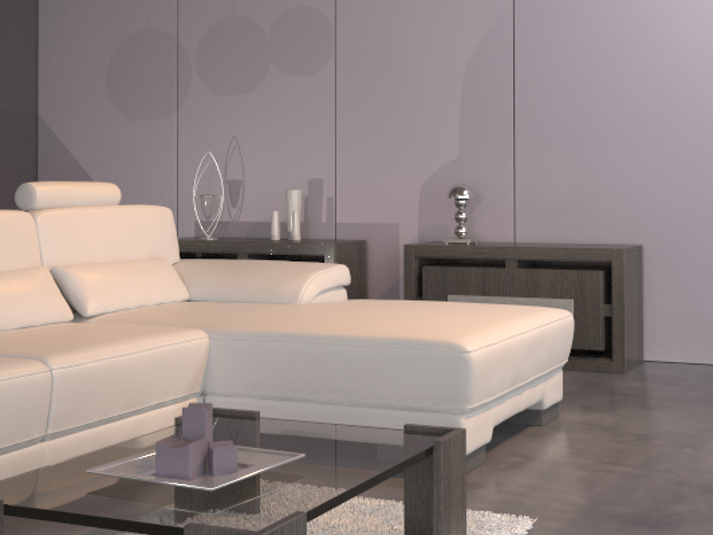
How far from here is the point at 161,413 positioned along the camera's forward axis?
11.9 feet

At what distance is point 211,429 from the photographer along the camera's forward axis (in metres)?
2.48

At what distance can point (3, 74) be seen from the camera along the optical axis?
690 cm

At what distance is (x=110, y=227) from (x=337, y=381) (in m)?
1.27

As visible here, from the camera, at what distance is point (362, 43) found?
617 cm

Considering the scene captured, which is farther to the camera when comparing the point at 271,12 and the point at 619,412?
the point at 271,12

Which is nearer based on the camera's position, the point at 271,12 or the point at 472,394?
the point at 472,394

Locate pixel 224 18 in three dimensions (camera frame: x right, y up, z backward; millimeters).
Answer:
(-732, 1381, -6539)

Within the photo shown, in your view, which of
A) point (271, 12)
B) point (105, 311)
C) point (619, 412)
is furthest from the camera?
point (271, 12)

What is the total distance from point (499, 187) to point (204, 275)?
73.5 inches

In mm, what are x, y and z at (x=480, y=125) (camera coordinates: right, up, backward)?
(623, 713, -5909)

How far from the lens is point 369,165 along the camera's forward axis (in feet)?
20.3

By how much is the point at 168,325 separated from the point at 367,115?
8.39 feet

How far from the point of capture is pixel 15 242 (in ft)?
13.1

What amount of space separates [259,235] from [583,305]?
6.57 feet

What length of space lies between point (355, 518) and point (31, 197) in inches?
73.5

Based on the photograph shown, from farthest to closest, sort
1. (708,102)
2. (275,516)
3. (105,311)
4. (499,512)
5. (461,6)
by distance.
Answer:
(461,6) > (708,102) > (105,311) > (499,512) > (275,516)

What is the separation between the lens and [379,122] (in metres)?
6.16

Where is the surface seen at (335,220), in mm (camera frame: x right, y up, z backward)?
(-109, 251, -6322)

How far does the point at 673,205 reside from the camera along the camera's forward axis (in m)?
5.50

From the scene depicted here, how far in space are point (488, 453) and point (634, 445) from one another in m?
0.49

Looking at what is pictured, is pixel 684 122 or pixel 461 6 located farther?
pixel 461 6

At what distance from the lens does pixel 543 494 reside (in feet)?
10.8
